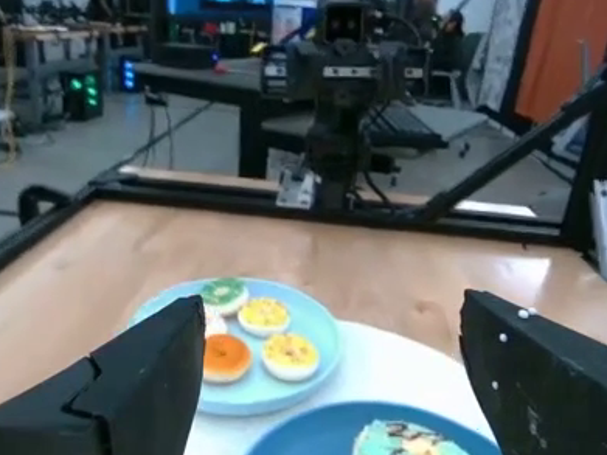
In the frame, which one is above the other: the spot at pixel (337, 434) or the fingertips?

The fingertips appear above the spot at pixel (337, 434) in the frame.

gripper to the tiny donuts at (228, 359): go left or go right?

Hmm, left.

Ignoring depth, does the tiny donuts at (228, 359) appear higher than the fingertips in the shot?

No.

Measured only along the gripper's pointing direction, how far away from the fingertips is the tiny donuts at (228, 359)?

Approximately 254 millimeters.

